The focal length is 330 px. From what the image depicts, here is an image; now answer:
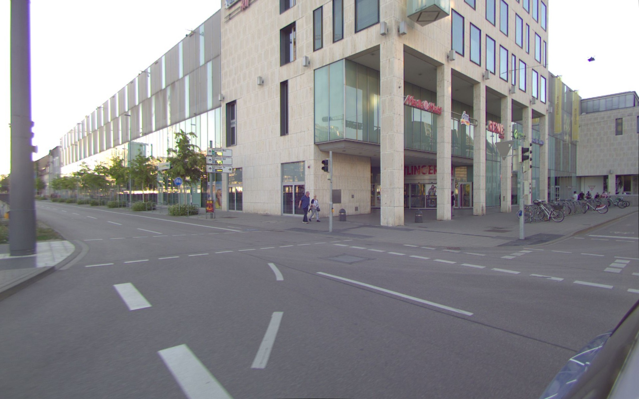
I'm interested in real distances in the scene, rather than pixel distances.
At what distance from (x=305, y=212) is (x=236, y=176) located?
37.2ft

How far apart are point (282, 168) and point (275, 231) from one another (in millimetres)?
9183

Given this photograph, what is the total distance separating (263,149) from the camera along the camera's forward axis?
24.6 metres

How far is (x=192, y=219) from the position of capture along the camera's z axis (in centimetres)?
2191

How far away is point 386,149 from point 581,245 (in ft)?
29.5

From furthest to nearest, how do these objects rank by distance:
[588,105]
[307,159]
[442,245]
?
[588,105], [307,159], [442,245]

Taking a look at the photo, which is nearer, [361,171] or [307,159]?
[307,159]

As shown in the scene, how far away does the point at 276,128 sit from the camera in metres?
23.4

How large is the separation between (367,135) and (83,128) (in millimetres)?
75413

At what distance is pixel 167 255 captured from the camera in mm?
8000

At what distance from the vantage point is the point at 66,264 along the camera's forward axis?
6893 mm

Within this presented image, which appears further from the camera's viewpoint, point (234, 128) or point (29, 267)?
point (234, 128)

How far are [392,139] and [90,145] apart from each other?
72046 mm

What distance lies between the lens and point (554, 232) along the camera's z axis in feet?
44.3

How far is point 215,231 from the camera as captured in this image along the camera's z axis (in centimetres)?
1416

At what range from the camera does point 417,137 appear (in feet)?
78.0

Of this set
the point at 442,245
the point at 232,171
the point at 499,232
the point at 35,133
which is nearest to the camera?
the point at 35,133

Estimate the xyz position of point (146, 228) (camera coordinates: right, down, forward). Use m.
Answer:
(-7.82, 1.45, 15.30)

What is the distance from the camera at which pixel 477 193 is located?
23544 millimetres

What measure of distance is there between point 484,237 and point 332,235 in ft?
18.4

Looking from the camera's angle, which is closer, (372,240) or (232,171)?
(372,240)

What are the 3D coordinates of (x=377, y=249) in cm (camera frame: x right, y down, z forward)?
(176, 146, 926)

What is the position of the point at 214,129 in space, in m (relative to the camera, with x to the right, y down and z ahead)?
(-9.21, -5.84, 30.14)
